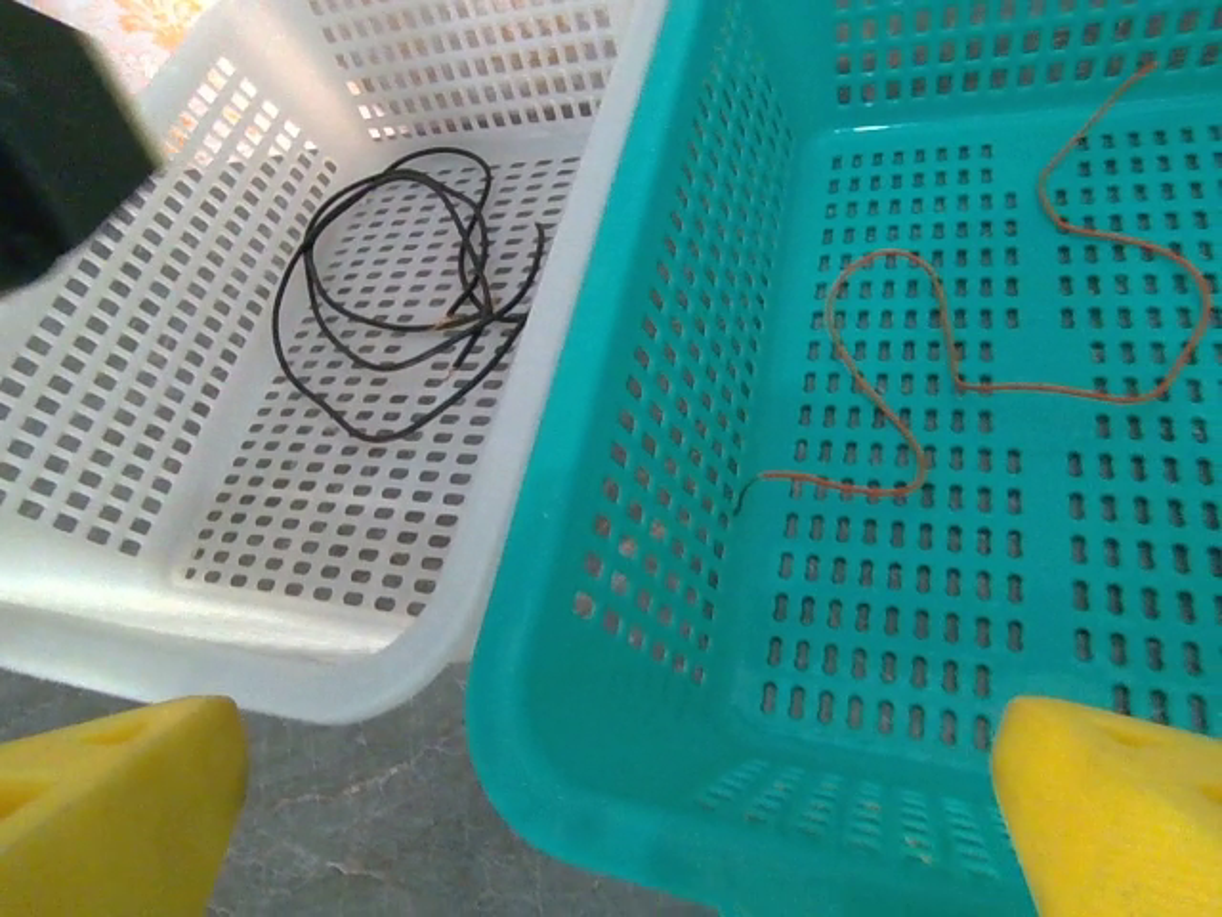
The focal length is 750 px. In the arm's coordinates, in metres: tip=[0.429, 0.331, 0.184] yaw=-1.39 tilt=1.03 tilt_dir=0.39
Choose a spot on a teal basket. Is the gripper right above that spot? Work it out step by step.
Teal basket: pixel (631, 633)
Spot straight below the gripper: (736, 798)
Error right in the image ≈ -0.030 m
Error up in the image ≈ 0.045 m
Image right, in the arm's axes = (cos(yaw), sin(yaw)) = (cos(-1.39), sin(-1.39)) = (0.180, -0.984)
Image up, in the arm's axes = (-sin(yaw), cos(yaw)) = (0.984, 0.180)
Move = error right × image right + error up × image up = -0.030 × (0.180, -0.984) + 0.045 × (0.984, 0.180) = (0.039, 0.038) m
Target = tip + move = (0.429, 0.331) + (0.039, 0.038) = (0.468, 0.369) m
Distance to move = √(0.039² + 0.038²) = 0.054 m
Lined up (within 0.02 m)? 0.054 ≥ 0.02, so no
